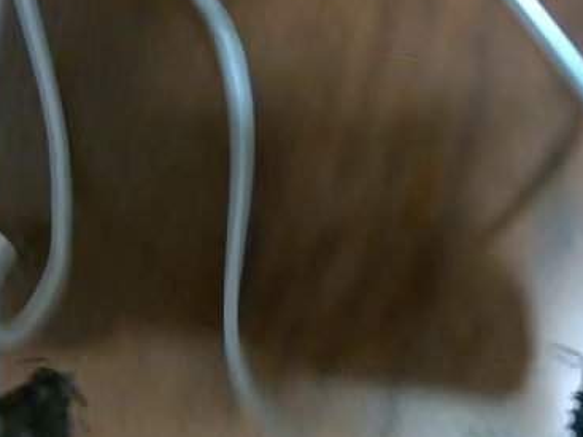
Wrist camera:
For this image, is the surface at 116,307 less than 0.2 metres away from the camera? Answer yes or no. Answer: yes
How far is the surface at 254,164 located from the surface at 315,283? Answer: 0.030 metres
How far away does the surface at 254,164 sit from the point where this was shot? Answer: 0.115 metres
